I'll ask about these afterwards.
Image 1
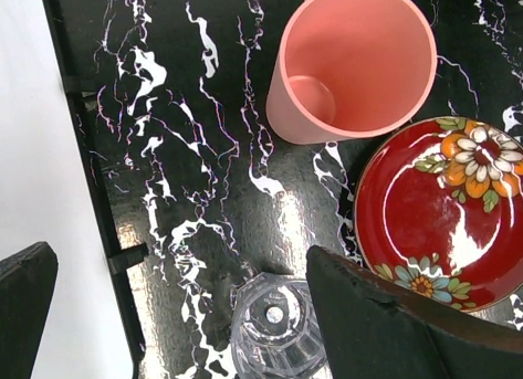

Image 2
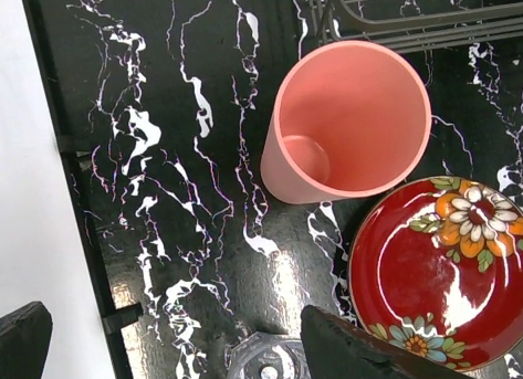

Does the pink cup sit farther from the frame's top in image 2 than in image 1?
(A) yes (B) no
(A)
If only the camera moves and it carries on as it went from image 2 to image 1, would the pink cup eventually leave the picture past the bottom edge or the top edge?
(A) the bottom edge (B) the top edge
(B)
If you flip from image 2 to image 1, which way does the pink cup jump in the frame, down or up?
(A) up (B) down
(A)
